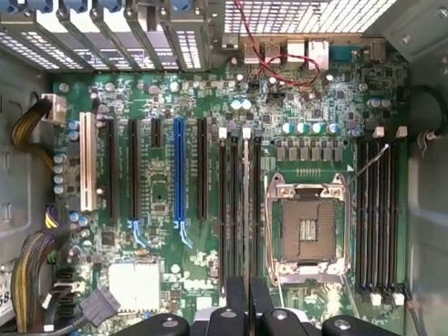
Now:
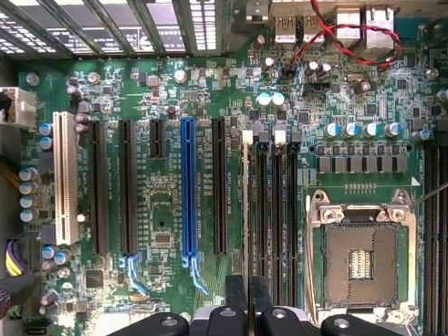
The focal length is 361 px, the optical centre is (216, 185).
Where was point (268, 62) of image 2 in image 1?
[239, 77]
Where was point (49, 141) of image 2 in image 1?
[76, 134]
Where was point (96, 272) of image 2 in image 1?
[109, 233]
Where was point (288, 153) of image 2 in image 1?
[254, 145]
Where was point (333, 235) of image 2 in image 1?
[287, 207]
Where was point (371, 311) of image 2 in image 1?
[316, 265]
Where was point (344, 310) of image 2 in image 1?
[295, 264]
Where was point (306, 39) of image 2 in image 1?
[266, 61]
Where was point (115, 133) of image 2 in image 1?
[125, 129]
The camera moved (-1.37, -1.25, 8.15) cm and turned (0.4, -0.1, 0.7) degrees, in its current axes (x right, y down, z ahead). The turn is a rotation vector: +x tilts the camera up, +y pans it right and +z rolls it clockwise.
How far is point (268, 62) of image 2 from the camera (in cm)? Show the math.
In image 1: (239, 77)
Lens distortion: small
Without the rotation = (239, 77) rotated by (-0.4, 0.1, -0.7) degrees = (238, 79)
Disparity in x = 238 - 268 = -30 px
Pixels from centre = 238 - 216 = 22 px
Depth = (focal length × move right - pixels from centre × move ahead) / disparity = (361 × (-1.37) - 22 × 8.15) / (-30) = (-494.57 - 179.3) / (-30) = -673.87 / (-30) = 22.5 cm
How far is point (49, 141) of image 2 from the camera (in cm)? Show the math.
In image 1: (76, 134)
Lens distortion: small
Without the rotation = (76, 134) rotated by (-0.4, 0.1, -0.7) degrees = (76, 138)
Disparity in x = 76 - 49 = 27 px
Pixels from centre = 76 - 216 = -140 px
Depth = (focal length × move right - pixels from centre × move ahead) / disparity = (361 × (-1.37) - (-140) × 8.15) / 27 = (-494.57 - (-1141)) / 27 = 646.43 / 27 = 23.9 cm
